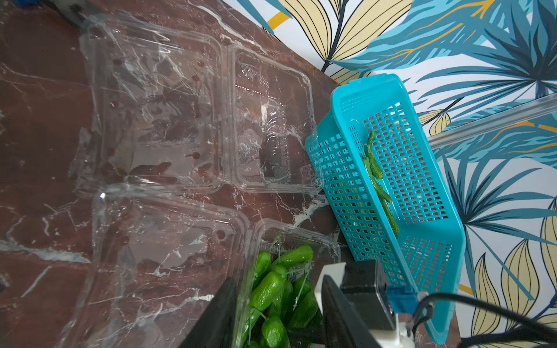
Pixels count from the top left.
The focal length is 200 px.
To line up with the teal basket @ (420, 259), the gripper should sidestep right.
Sliding the container @ (273, 121) over to the teal basket @ (420, 259) would move it in the image in this vertical direction: down.
In terms of distance from the viewer, the small green pepper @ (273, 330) is, compared with the container @ (273, 121), closer.
To place the teal basket @ (420, 259) at the small green pepper, the robot would have to move it horizontally to the left in the image.
